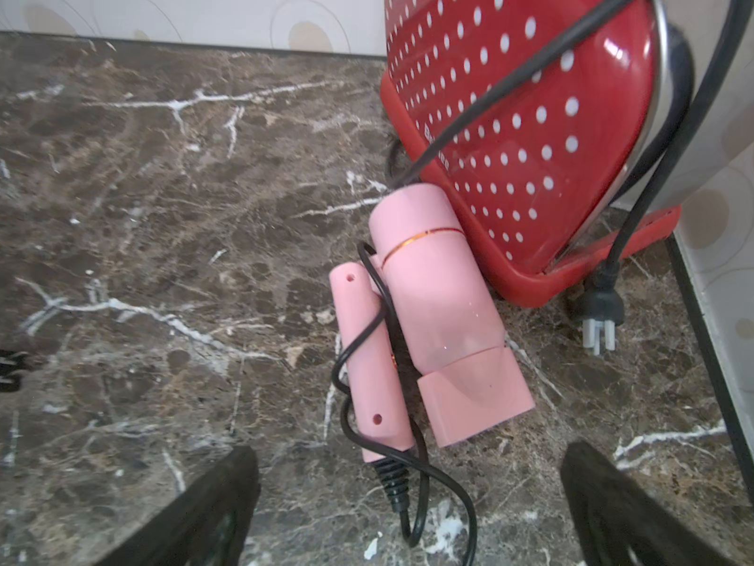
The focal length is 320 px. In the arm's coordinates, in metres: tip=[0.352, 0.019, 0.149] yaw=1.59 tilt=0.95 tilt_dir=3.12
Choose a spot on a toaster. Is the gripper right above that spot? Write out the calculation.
Toaster: at (523, 146)
Going straight down, the gripper lands at: (403, 461)
Gap right in the picture ≈ 0.060 m
Gap up in the picture ≈ 0.142 m
Picture right, in the arm's axes = (cos(yaw), sin(yaw)) = (cos(1.59), sin(1.59)) = (-0.019, 1.000)
Picture up, in the arm's axes = (-sin(yaw), cos(yaw)) = (-1.000, -0.019)
Move = gap right × picture right + gap up × picture up = 0.060 × (-0.019, 1.000) + 0.142 × (-1.000, -0.019) = (-0.143, 0.057) m
New position = tip + move = (0.352, 0.019) + (-0.143, 0.057) = (0.209, 0.076) m
Length of the move = √((-0.143)² + 0.057²) = 0.154 m
Lined up (within 0.02 m)? 0.154 ≥ 0.02, so no
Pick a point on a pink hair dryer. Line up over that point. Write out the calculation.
Pink hair dryer: at (429, 295)
Going straight down, the gripper lands at: (403, 461)
Gap right in the picture ≈ 0.015 m
Gap up in the picture ≈ 0.090 m
Picture right, in the arm's axes = (cos(yaw), sin(yaw)) = (cos(1.59), sin(1.59)) = (-0.019, 1.000)
Picture up, in the arm's axes = (-sin(yaw), cos(yaw)) = (-1.000, -0.019)
Move = gap right × picture right + gap up × picture up = 0.015 × (-0.019, 1.000) + 0.090 × (-1.000, -0.019) = (-0.090, 0.013) m
New position = tip + move = (0.352, 0.019) + (-0.090, 0.013) = (0.262, 0.032) m
Length of the move = √((-0.090)² + 0.013²) = 0.091 m
Lined up to begin with (within 0.02 m)? 0.091 ≥ 0.02, so no
